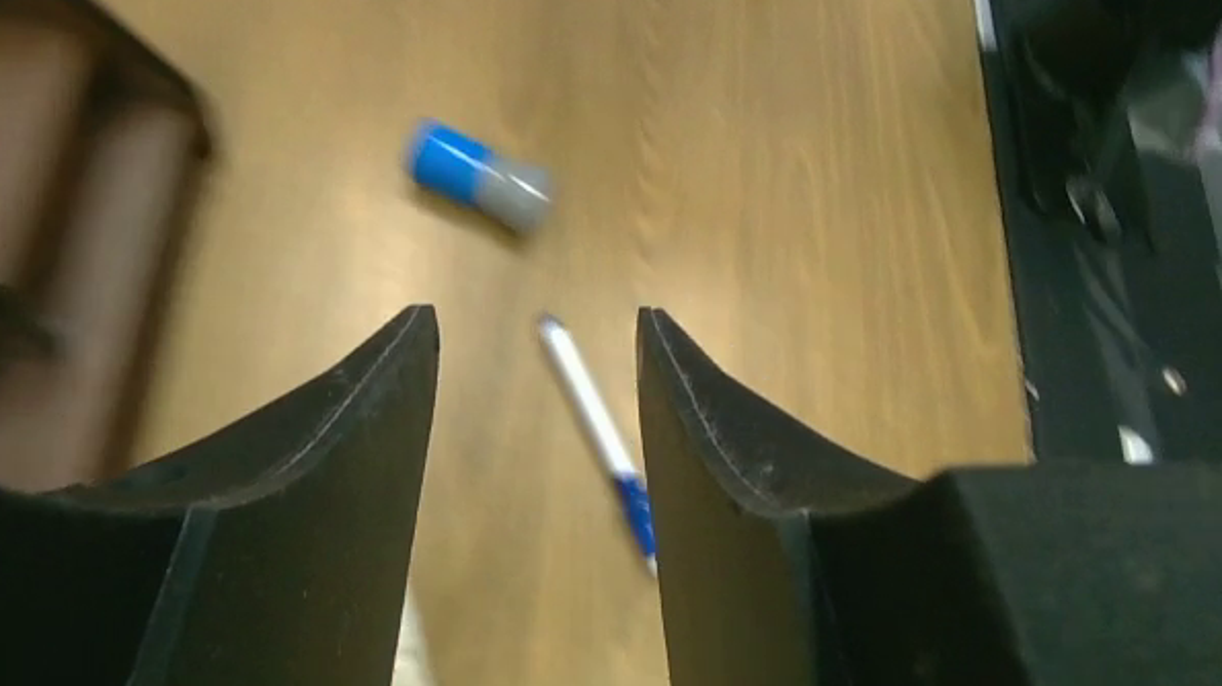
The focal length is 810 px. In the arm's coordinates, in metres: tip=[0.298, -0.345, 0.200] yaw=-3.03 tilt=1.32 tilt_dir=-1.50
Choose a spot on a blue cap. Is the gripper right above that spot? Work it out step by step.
Blue cap: at (448, 163)
Going straight down, the gripper lands at: (482, 469)
Gap right in the image ≈ -0.019 m
Gap up in the image ≈ 0.115 m
Image right, in the arm's axes = (cos(yaw), sin(yaw)) = (cos(-3.03), sin(-3.03)) = (-0.994, -0.111)
Image up, in the arm's axes = (-sin(yaw), cos(yaw)) = (0.111, -0.994)
Move = gap right * image right + gap up * image up = -0.019 * (-0.994, -0.111) + 0.115 * (0.111, -0.994) = (0.032, -0.112) m
Target = tip + move = (0.298, -0.345) + (0.032, -0.112) = (0.330, -0.457) m
Distance to move = sqrt(0.032^2 + (-0.112)^2) = 0.116 m
Lined up (within 0.02 m)? 0.116 >= 0.02, so no
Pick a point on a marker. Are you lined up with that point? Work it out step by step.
Marker: at (561, 354)
Going straight down, the gripper lands at: (482, 469)
Gap right in the image ≈ 0.030 m
Gap up in the image ≈ 0.045 m
Image right, in the arm's axes = (cos(yaw), sin(yaw)) = (cos(-3.03), sin(-3.03)) = (-0.994, -0.111)
Image up, in the arm's axes = (-sin(yaw), cos(yaw)) = (0.111, -0.994)
Move = gap right * image right + gap up * image up = 0.030 * (-0.994, -0.111) + 0.045 * (0.111, -0.994) = (-0.025, -0.048) m
Target = tip + move = (0.298, -0.345) + (-0.025, -0.048) = (0.273, -0.393) m
Distance to move = sqrt((-0.025)^2 + (-0.048)^2) = 0.054 m
Lined up (within 0.02 m)? 0.054 >= 0.02, so no
